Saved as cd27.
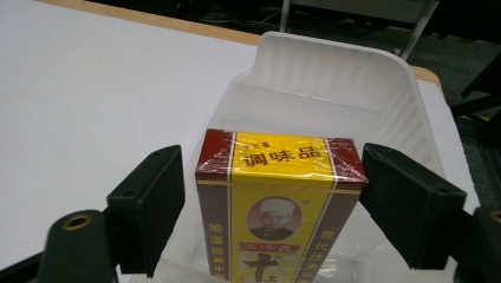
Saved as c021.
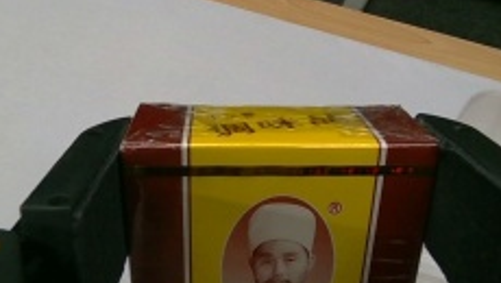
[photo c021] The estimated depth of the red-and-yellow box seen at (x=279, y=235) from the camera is 9.0 centimetres.
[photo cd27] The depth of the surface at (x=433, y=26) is 194.2 centimetres.
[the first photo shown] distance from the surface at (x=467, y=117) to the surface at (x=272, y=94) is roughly 152.8 centimetres
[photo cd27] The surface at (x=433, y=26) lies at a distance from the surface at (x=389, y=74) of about 229.4 centimetres.
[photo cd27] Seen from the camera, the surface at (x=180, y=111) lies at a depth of 29.2 centimetres.
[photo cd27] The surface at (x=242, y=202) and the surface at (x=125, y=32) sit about 40.8 centimetres from each other.
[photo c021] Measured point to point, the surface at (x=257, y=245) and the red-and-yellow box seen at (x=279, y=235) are 0.4 centimetres apart.
